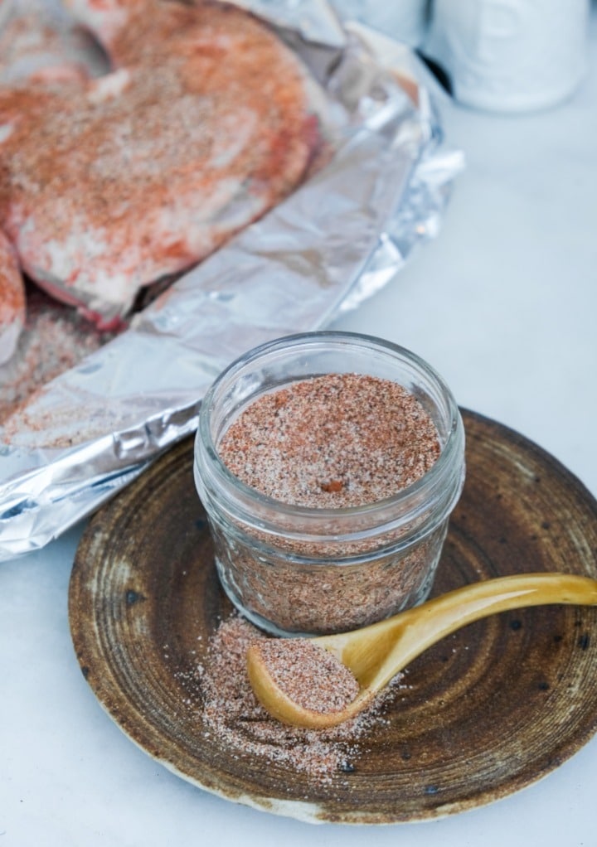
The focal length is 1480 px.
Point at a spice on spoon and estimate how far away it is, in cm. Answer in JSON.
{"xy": [309, 675], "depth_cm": 39.5}
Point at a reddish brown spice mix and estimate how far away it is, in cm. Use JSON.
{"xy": [334, 474], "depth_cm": 41.7}
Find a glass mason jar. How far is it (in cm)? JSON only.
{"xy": [313, 539], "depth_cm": 38.6}
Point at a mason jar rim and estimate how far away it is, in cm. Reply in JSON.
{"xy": [314, 513], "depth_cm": 37.9}
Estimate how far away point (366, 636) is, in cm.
40.4
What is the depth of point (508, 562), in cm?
43.6
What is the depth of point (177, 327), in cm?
50.1
